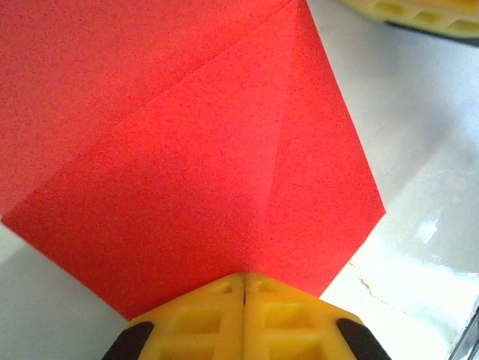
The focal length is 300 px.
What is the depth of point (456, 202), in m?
0.171
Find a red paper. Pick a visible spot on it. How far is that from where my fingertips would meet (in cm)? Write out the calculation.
Where the fingertips would meet: pixel (244, 289), depth ≈ 9.4 cm
Red paper: pixel (236, 172), depth ≈ 8.8 cm
Forward = object depth − fingertip depth = 8.8 − 9.4 = -0.6 cm
Right of the fingertips ≈ -0.2 cm
Down from the fingertips ≈ -3.7 cm
Straight-line distance = √(forward² + right² + down²) = √((-0.6)² + (-0.2)² + (-3.7)²) = 3.8 cm
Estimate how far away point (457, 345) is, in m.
0.205
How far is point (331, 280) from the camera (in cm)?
11.9
